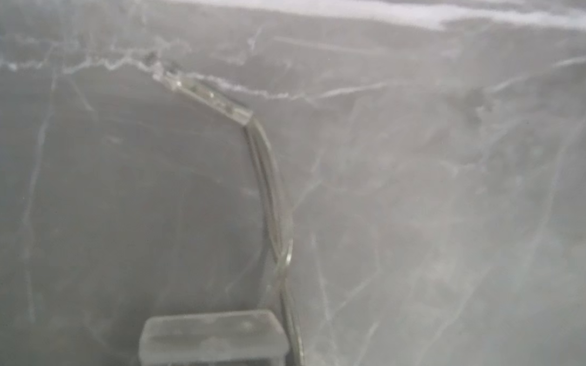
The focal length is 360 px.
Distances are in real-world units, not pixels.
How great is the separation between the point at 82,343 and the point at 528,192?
120 mm

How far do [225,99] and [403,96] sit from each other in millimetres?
45

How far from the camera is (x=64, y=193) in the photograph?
79 millimetres

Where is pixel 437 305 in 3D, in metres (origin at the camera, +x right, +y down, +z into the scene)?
(0.036, 0.030, 0.106)

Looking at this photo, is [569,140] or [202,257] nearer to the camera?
[202,257]

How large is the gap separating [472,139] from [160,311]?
9.0 centimetres

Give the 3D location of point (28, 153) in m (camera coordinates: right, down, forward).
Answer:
(-0.064, -0.007, 0.077)

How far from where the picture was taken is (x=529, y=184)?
4.36 inches

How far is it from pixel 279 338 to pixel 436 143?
0.199 feet

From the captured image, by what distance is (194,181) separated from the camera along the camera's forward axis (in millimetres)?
88

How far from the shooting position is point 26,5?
0.247 feet

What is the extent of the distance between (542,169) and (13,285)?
138mm

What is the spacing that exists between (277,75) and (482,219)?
0.208 feet

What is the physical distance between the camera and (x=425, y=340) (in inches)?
4.15

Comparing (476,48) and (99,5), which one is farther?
(476,48)

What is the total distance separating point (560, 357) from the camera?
0.115 metres

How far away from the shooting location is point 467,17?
0.342ft

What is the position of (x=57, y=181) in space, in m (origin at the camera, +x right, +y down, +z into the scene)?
(-0.058, 0.000, 0.079)

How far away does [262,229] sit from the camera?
0.305ft

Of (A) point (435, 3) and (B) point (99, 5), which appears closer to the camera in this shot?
(B) point (99, 5)

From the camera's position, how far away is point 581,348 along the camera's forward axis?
0.117 m
